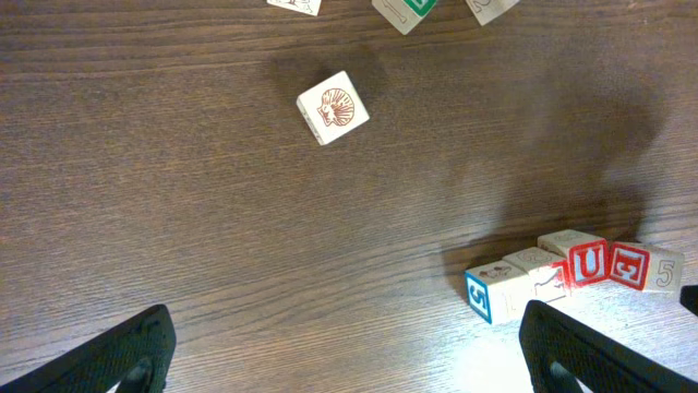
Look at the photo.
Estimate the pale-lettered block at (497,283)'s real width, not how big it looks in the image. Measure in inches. I'd estimate 1.6 in.
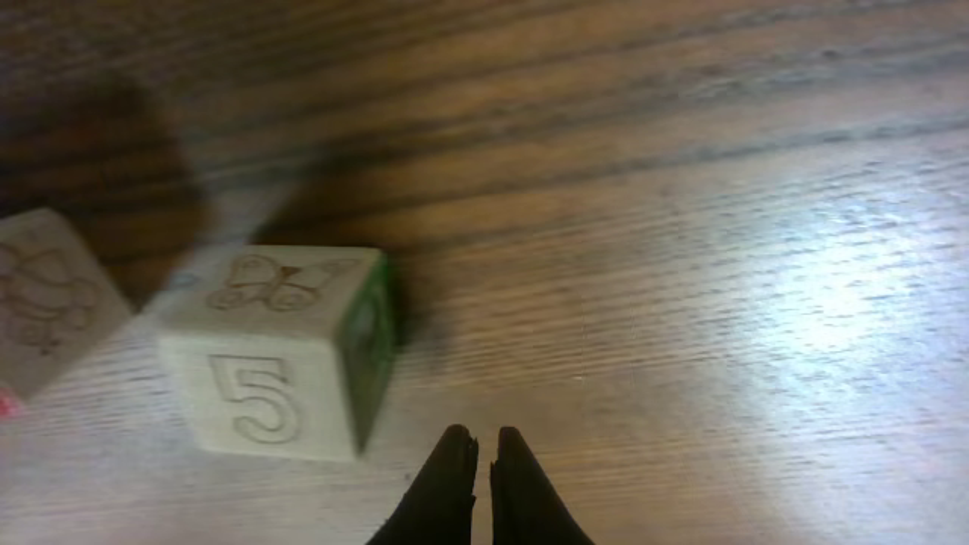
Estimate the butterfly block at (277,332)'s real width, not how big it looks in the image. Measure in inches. I'd estimate 1.6 in.
